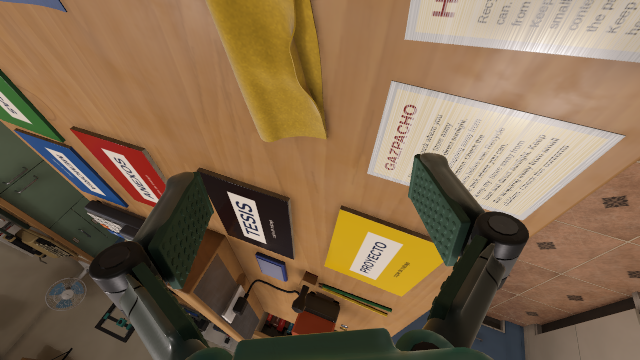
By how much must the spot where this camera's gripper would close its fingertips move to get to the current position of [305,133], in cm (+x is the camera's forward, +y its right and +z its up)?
(14.9, -0.9, 4.8)

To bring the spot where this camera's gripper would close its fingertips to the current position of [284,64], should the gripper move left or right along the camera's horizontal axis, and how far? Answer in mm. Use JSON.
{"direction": "left", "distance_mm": 23}

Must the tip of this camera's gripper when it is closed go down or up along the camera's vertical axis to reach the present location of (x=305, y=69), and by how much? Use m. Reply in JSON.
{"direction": "up", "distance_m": 0.091}

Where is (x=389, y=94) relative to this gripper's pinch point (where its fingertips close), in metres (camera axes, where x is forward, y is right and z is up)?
(0.086, 0.059, 0.068)

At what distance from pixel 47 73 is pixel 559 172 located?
23.01 inches

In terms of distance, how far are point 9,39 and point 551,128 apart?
57.8 cm

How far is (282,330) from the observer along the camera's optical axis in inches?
86.77

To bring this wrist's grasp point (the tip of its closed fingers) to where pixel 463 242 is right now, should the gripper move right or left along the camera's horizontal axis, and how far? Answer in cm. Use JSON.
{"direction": "right", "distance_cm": 5.5}

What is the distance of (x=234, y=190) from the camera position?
1.395 feet

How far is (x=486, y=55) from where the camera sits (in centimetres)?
17.9

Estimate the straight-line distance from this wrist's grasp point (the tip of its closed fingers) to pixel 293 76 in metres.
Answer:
0.13

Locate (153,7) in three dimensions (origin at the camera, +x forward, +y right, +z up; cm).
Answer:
(24.0, -14.0, 14.5)

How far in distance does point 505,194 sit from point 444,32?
159mm

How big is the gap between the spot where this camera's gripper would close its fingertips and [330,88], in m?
0.13

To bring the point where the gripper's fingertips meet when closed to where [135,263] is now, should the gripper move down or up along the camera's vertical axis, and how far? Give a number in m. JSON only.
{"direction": "down", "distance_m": 0.024}

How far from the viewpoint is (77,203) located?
2067 millimetres

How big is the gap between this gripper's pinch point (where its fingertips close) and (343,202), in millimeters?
229

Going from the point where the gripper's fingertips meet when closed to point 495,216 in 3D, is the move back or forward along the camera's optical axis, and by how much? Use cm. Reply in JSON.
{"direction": "back", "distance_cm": 4.3}

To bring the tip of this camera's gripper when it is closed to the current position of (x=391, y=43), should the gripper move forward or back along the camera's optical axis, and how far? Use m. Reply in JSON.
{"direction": "forward", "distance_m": 0.058}

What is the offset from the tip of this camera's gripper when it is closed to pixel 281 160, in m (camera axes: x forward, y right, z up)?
(0.204, -0.041, 0.025)
